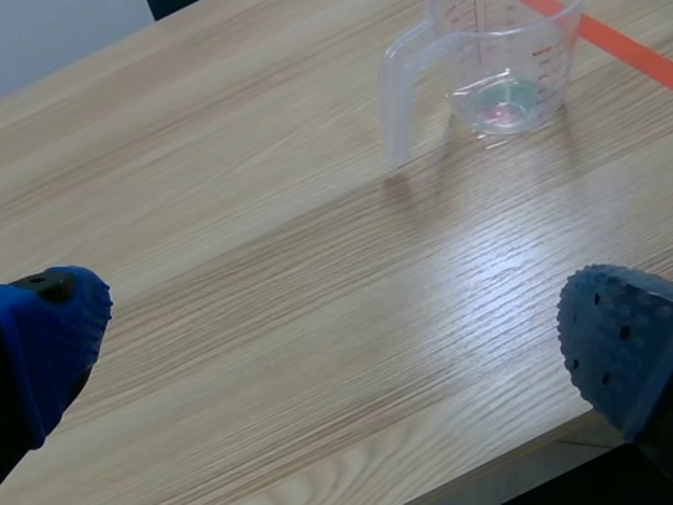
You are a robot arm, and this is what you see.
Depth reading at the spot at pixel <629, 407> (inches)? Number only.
3.8
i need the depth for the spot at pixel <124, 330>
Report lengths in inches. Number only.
14.7
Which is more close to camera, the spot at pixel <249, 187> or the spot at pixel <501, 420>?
spot at pixel <501, 420>
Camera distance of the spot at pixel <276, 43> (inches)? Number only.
21.8
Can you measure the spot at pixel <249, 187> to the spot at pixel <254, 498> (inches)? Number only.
9.0
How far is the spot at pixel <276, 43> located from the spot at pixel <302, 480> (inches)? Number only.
16.3
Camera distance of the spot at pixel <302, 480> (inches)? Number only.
11.2
